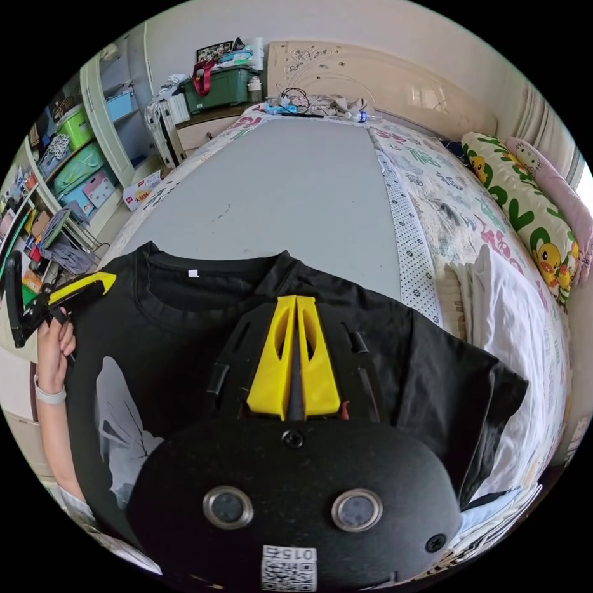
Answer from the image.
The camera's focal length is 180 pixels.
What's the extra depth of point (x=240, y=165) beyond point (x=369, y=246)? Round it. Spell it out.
five inches
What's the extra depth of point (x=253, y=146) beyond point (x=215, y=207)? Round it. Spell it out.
six inches
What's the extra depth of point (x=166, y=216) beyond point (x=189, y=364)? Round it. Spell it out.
five inches
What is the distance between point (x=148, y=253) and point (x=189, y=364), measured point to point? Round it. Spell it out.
eight inches
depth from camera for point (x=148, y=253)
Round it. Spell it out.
nine inches
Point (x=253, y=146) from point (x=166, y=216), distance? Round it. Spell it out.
fifteen inches
